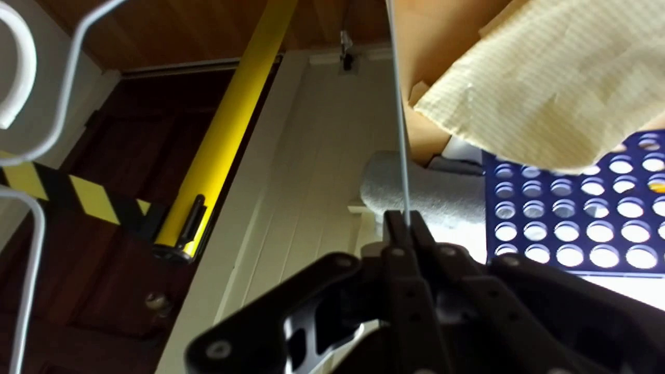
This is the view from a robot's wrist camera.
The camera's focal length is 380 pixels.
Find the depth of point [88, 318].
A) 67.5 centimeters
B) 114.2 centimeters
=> B)
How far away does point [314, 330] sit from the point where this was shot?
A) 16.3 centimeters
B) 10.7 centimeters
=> B)
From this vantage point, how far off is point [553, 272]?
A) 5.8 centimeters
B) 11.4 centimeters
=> B)
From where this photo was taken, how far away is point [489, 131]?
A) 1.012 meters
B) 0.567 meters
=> B)
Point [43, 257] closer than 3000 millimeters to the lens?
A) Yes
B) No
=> A)
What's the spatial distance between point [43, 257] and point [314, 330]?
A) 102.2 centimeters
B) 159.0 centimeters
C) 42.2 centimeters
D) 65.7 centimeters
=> B)
